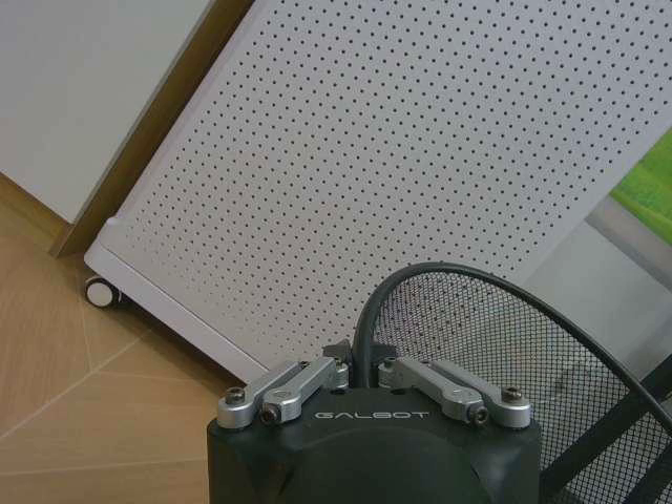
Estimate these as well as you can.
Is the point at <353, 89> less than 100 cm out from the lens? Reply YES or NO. YES
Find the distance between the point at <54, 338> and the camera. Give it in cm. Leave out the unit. 57.4
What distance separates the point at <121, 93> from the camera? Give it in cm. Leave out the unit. 62.8
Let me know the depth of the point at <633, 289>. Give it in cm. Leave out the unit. 108.1
